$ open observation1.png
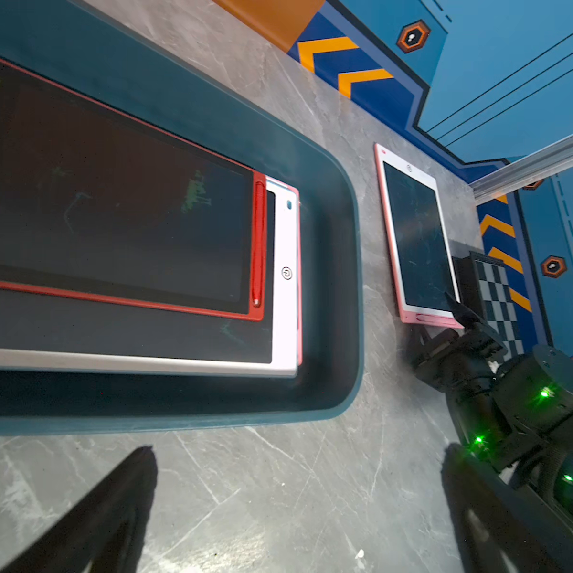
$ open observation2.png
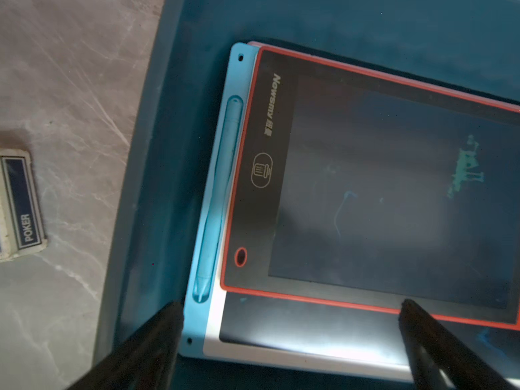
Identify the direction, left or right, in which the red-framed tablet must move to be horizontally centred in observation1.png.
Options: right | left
right
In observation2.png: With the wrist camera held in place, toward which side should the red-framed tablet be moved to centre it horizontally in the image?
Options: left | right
left
